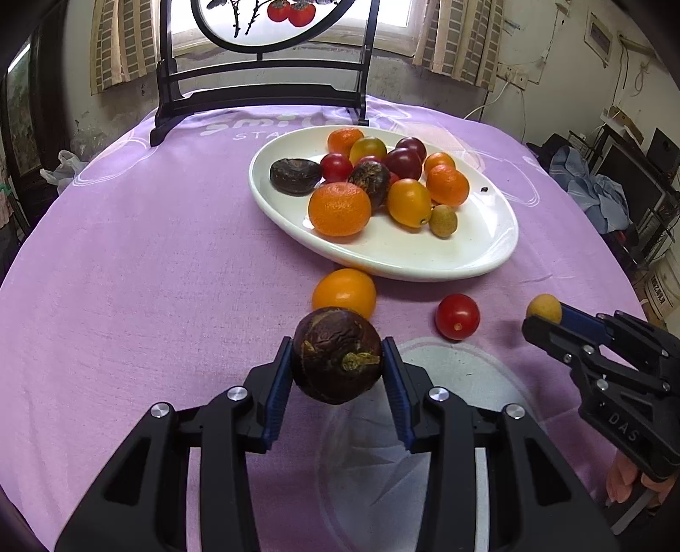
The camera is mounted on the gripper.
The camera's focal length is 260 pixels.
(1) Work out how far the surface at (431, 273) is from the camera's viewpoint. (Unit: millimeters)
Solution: I'd estimate 144 mm.
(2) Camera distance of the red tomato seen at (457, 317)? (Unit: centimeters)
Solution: Approximately 14.6 cm.
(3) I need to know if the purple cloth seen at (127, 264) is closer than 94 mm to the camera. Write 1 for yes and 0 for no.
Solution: 0
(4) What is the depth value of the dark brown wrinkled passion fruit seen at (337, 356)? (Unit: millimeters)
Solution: Estimated at 100 mm.
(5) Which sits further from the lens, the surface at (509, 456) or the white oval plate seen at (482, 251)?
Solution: That would be the white oval plate seen at (482, 251).
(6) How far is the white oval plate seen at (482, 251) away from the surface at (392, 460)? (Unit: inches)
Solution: Estimated: 7.0 in.
